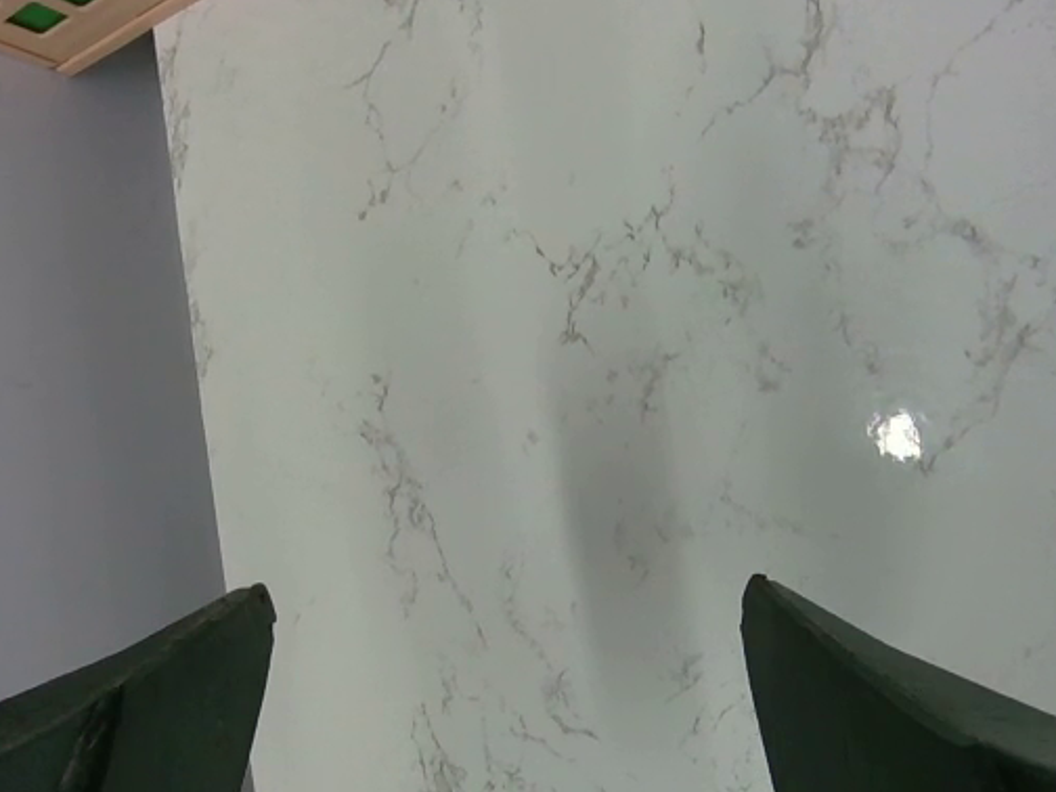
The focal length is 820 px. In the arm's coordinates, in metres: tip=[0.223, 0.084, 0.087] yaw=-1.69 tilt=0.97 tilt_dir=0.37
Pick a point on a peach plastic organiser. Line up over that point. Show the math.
Peach plastic organiser: pixel (66, 34)
Going straight down, the gripper lands at: (673, 555)
Offset right in the picture ≈ -0.237 m
Offset up in the picture ≈ 0.186 m
Picture right, in the arm's axes = (cos(yaw), sin(yaw)) = (cos(-1.69), sin(-1.69)) = (-0.119, -0.993)
Picture up, in the arm's axes = (-sin(yaw), cos(yaw)) = (0.993, -0.119)
Move = offset right × picture right + offset up × picture up = -0.237 × (-0.119, -0.993) + 0.186 × (0.993, -0.119) = (0.213, 0.213) m
Target = tip + move = (0.223, 0.084) + (0.213, 0.213) = (0.436, 0.297) m
Length of the move = √(0.213² + 0.213²) = 0.301 m
Lined up before moving (within 0.02 m)? 0.301 ≥ 0.02, so no
